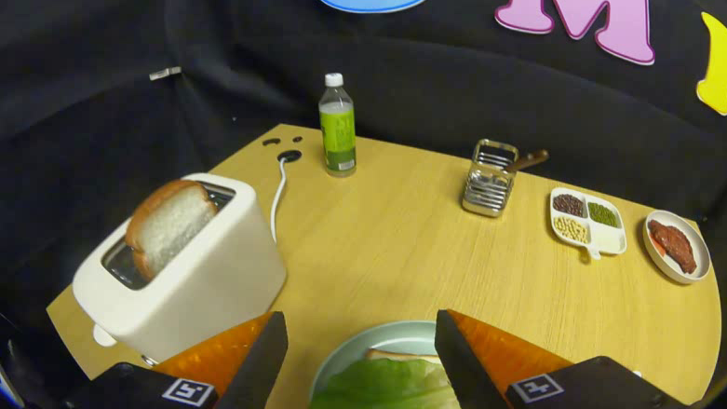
Less than 6.3 inches between the lens and the bread seen at column 395, row 356? Return a boolean.
false
Estimate depth: the divided dish seen at column 588, row 221. No need to be exact. Reply in plain English.
In camera coordinates, the divided dish seen at column 588, row 221 has a depth of 17 inches.
How much distance separates the camera from the wooden desk seen at column 395, row 241? No need to be exact. Reply in plain English.
From the lens, the wooden desk seen at column 395, row 241 is about 17 inches away.
